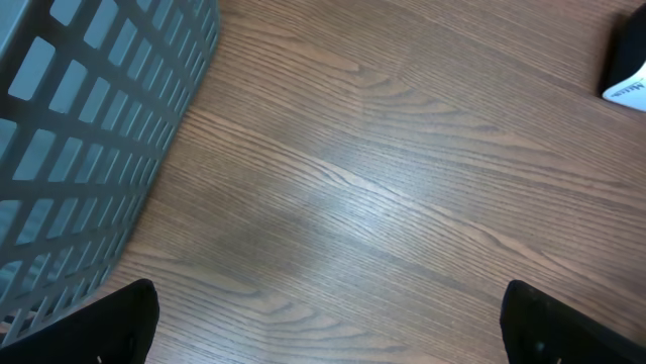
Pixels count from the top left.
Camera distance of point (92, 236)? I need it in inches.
Close to 10.0 inches.
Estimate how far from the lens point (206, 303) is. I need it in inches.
Roughly 14.1 inches.
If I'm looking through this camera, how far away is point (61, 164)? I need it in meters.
The camera is 0.177 meters from point (61, 164).
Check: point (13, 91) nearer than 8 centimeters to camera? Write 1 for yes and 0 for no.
0
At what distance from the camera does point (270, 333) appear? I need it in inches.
Around 14.2 inches.
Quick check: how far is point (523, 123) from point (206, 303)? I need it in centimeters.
The distance is about 42.7 centimeters.
